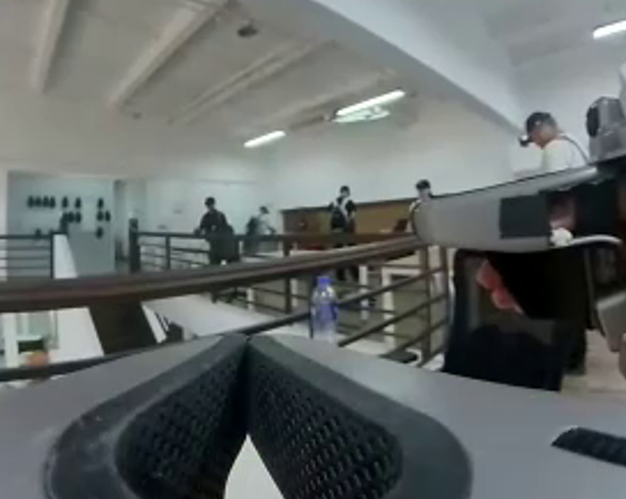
[INFO] closer: point (486,180) or point (268,187): point (486,180)
[INFO] point (100,251) distance from lens (meters): 5.4
[INFO] depth to point (537,58) (meters): 4.6
[INFO] point (63,90) depth value (meters): 4.5
